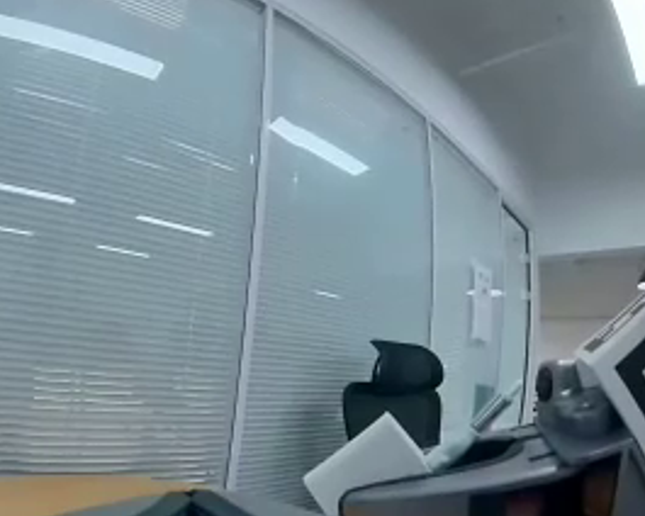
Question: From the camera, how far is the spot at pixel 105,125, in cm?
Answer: 80.7 centimetres.

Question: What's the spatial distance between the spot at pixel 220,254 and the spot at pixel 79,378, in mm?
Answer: 508 millimetres.

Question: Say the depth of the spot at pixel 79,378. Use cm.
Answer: 67.1 centimetres.

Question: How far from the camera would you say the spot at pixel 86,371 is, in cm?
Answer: 68.6 centimetres.

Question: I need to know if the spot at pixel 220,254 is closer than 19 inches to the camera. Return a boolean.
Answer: False

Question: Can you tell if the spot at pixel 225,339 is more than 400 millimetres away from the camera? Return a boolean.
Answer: True

